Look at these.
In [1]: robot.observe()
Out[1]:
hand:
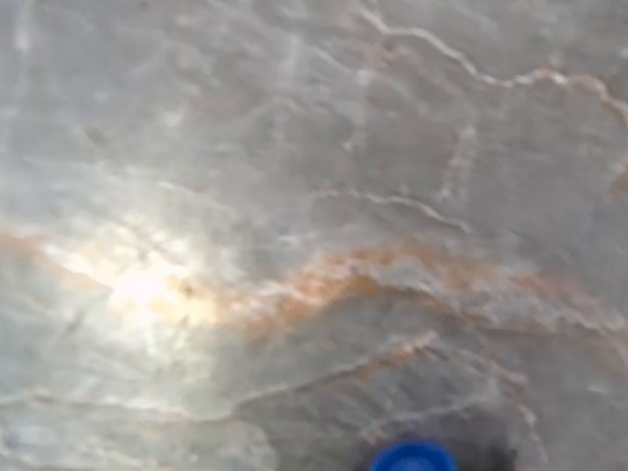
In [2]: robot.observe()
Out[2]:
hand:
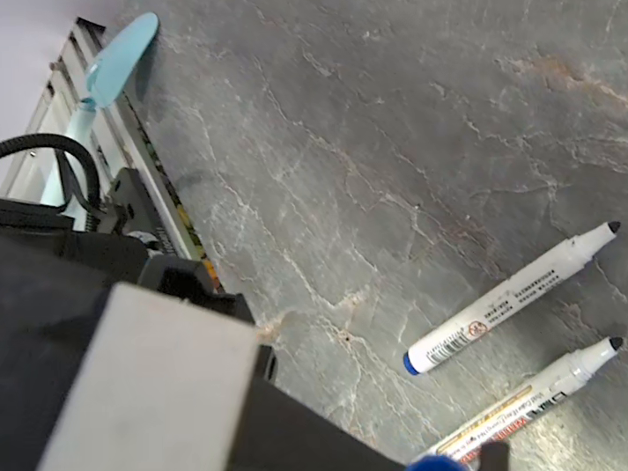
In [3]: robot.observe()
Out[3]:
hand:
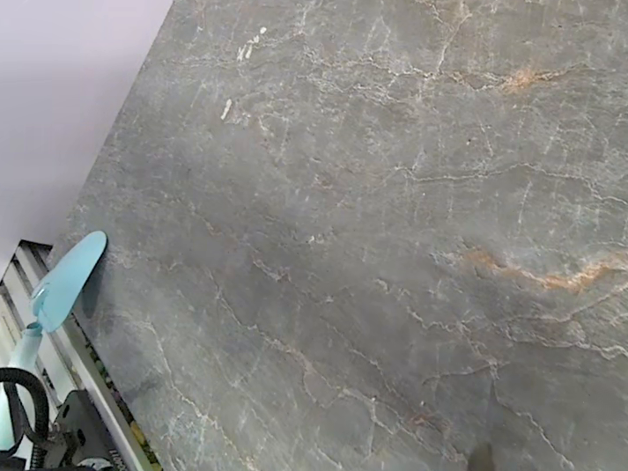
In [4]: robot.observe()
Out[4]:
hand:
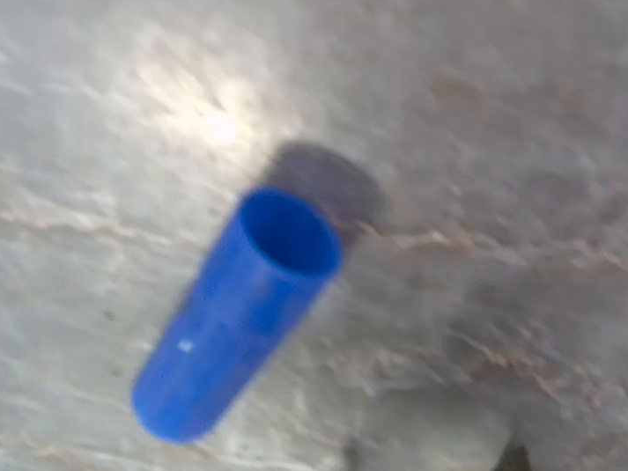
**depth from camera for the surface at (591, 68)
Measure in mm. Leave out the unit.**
61

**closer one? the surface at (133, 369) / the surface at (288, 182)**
surface at (288, 182)

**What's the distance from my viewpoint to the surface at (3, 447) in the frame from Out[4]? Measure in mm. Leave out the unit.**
115

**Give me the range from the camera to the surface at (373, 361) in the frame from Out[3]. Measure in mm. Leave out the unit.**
354

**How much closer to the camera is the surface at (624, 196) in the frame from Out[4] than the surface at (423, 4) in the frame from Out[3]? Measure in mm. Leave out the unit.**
315

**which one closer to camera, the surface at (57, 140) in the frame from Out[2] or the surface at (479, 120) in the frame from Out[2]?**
surface at (479, 120) in the frame from Out[2]

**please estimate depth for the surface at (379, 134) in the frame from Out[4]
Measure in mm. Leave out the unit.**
71

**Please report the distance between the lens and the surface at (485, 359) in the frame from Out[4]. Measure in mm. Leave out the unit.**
84

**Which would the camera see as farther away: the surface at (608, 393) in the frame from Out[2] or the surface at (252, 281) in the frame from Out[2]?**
surface at (252, 281) in the frame from Out[2]

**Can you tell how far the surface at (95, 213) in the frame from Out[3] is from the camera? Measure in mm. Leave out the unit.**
624

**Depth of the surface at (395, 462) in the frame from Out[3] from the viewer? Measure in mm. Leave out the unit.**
331

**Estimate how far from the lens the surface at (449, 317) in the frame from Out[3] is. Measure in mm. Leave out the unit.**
323

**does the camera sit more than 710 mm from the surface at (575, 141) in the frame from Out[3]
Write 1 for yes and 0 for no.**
0

